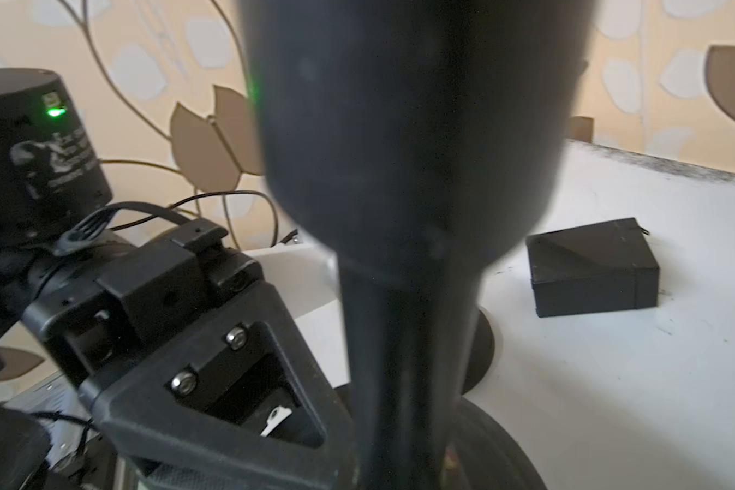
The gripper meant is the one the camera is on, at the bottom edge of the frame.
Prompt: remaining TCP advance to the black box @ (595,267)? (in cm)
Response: 22.5 centimeters from the fingertips.

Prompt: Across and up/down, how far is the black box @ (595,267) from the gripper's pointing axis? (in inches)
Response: Shift 7.0 inches right and 2.6 inches down.

